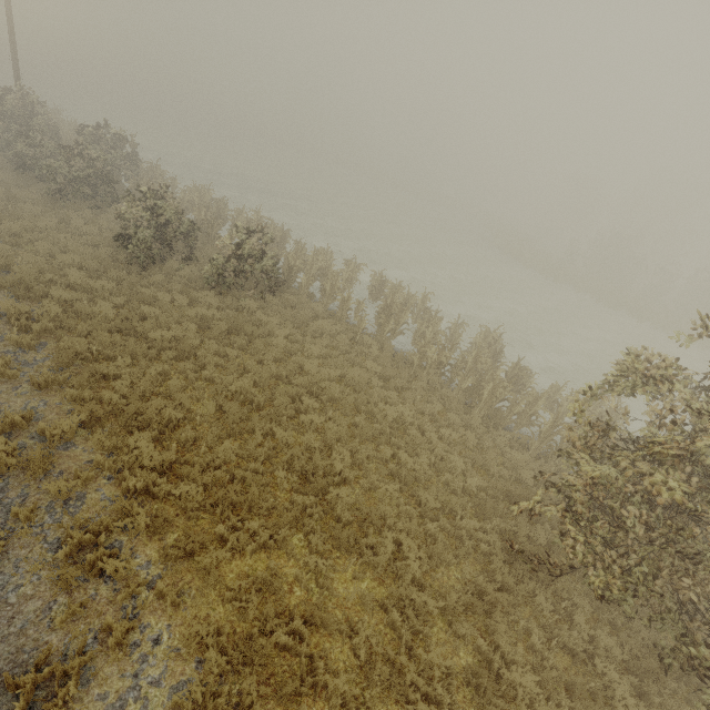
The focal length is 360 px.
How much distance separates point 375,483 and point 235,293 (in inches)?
360

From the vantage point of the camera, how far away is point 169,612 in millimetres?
5285

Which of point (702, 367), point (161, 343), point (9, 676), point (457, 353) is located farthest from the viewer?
point (702, 367)

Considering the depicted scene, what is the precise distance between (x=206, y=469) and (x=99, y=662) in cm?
319

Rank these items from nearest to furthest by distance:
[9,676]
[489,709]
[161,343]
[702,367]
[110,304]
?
[9,676] < [489,709] < [161,343] < [110,304] < [702,367]

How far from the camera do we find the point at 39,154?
1730cm

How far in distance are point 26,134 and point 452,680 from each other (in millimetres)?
26169

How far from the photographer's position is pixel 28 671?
173 inches

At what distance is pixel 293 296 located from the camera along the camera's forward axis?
48.3 feet

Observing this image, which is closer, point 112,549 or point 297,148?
point 112,549

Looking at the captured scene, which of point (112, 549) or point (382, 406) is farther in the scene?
point (382, 406)

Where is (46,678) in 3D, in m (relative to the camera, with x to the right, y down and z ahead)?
(-3.79, 3.97, 4.36)

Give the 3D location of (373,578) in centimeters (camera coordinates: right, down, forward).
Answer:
(35, 422, 670)

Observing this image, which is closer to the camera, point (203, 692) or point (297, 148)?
point (203, 692)

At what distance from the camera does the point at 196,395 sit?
8.97m

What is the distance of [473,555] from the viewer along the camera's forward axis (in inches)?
304

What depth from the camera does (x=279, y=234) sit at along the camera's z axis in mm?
18906

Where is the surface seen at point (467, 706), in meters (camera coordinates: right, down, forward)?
(1.75, 5.45, 5.51)

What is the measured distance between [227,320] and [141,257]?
4.21 metres

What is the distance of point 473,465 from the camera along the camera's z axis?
9.94 m
